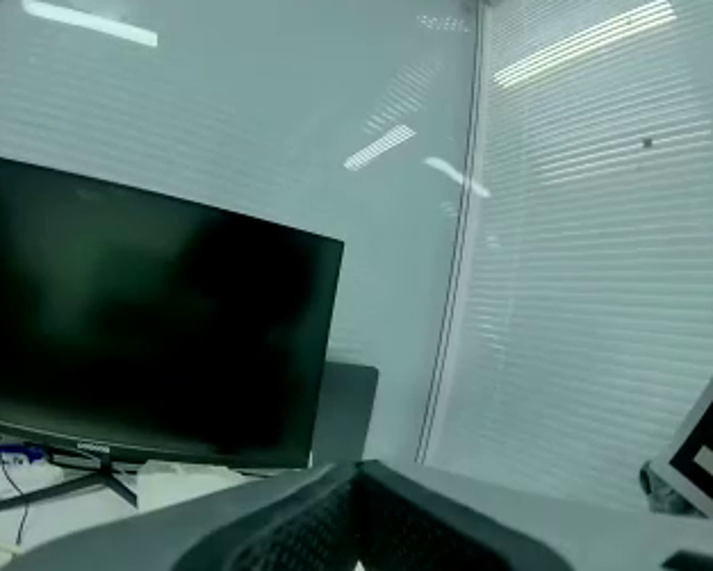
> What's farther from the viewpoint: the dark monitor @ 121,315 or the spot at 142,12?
the spot at 142,12
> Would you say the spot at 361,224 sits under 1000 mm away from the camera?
yes
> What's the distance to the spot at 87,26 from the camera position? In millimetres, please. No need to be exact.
487 mm
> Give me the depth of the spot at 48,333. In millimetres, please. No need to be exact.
349 mm
